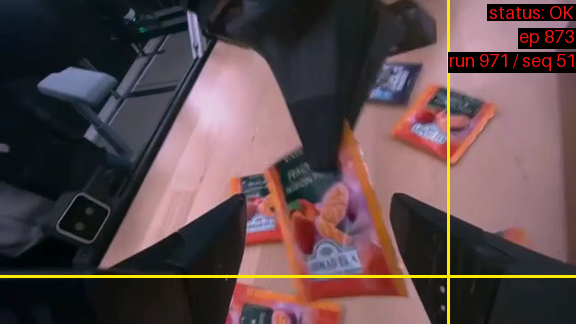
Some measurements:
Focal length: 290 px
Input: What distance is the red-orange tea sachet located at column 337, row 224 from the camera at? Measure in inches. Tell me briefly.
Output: I'd estimate 5.2 inches.
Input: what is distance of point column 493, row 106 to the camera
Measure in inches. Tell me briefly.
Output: 10.5 inches.
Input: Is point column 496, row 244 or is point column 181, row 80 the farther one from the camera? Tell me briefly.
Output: That's point column 181, row 80.
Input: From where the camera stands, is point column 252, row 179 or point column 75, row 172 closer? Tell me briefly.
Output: Point column 252, row 179, by the look of it.
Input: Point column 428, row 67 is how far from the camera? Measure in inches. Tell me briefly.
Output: It's 12.8 inches away.
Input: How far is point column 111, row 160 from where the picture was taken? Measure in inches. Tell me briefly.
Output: It's about 14.6 inches away.
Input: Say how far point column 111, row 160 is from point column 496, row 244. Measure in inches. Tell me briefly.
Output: It's about 16.0 inches.
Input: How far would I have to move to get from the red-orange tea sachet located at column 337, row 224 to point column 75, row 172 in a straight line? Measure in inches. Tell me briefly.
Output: Around 19.2 inches.
